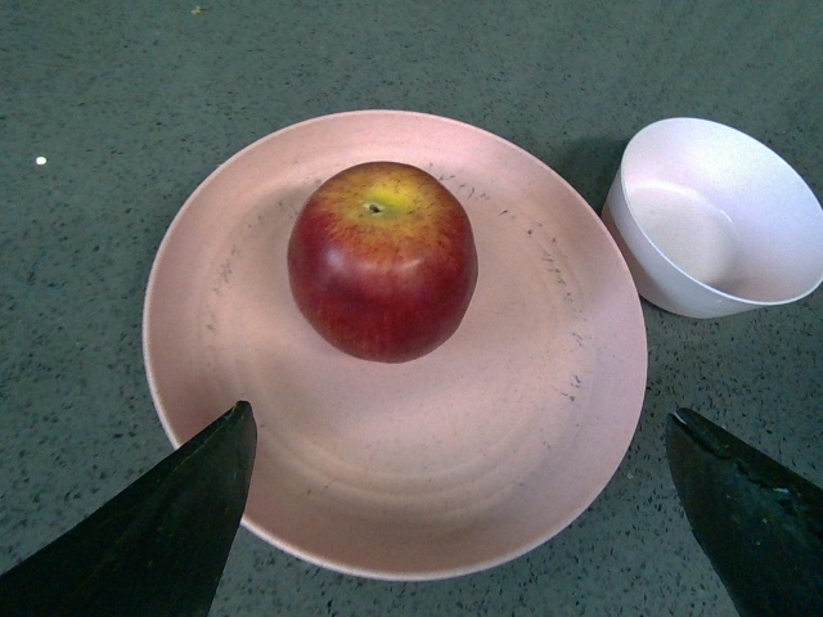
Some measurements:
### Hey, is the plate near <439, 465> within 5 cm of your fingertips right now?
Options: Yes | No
No

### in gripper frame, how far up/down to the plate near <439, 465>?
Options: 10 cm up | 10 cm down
10 cm down

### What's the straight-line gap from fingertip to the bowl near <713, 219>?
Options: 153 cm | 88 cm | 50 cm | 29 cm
29 cm

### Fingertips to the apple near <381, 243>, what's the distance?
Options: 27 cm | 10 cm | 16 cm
10 cm

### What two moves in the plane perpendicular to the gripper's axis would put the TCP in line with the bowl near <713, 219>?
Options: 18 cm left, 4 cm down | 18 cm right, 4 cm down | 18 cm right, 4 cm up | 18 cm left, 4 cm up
18 cm right, 4 cm down

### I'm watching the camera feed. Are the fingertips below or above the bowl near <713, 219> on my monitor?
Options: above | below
below

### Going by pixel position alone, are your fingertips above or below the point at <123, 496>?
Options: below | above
above

